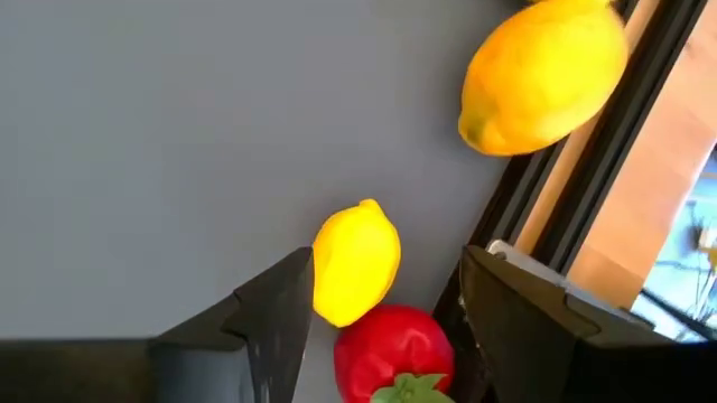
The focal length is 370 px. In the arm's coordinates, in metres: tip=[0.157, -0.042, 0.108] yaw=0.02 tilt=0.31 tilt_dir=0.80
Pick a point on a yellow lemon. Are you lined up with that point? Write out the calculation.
Yellow lemon: pixel (356, 244)
Where the gripper would land: (332, 203)
Offset right in the picture ≈ 0.007 m
Offset up in the picture ≈ -0.016 m
Picture right, in the arm's axes = (cos(yaw), sin(yaw)) = (cos(0.02), sin(0.02)) = (1.000, 0.020)
Picture up, in the arm's axes = (-sin(yaw), cos(yaw)) = (-0.020, 1.000)
Move = offset right × picture right + offset up × picture up = 0.007 × (1.000, 0.020) + (-0.016) × (-0.020, 1.000) = (0.007, -0.016) m
Target = tip + move = (0.157, -0.042) + (0.007, -0.016) = (0.164, -0.058) m
Length of the move = √(0.007² + (-0.016)²) = 0.017 m
Lined up (within 0.02 m)? 0.017 < 0.02, so yes
